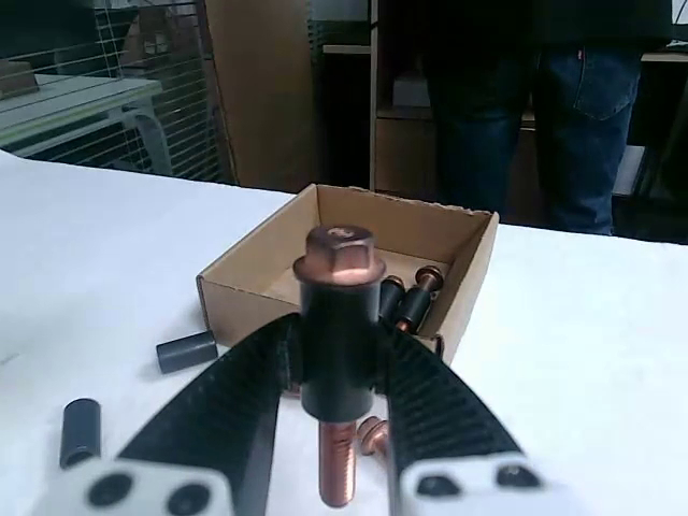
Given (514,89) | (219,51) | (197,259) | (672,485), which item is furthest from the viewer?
(219,51)

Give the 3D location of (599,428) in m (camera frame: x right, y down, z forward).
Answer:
(0.130, 0.090, 0.259)

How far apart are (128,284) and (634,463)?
355 millimetres

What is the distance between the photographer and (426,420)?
0.09m

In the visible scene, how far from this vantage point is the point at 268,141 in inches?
47.22

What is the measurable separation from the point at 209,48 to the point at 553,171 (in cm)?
69.6

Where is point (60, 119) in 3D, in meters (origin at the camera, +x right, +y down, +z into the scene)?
(-0.515, -0.242, 0.851)

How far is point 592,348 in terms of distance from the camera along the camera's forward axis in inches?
12.18

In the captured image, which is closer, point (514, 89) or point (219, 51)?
point (514, 89)

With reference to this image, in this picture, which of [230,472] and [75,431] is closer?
[230,472]

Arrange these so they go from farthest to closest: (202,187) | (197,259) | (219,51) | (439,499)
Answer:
(219,51), (202,187), (197,259), (439,499)

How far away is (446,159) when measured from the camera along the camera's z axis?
2.877 ft

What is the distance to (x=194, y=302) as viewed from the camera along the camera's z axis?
36.0cm

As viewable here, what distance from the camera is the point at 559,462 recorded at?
9.51 inches

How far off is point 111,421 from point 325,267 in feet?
0.70

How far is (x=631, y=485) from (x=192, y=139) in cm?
115.8

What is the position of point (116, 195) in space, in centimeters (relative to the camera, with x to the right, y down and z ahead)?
(-25.8, -6.8, 52.7)

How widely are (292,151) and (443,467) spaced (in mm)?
1296

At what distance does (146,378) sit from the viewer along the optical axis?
0.967 feet

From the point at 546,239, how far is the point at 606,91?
454 mm

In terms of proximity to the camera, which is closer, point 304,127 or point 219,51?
point 219,51

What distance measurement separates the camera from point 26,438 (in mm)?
258

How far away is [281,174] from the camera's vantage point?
128.2cm
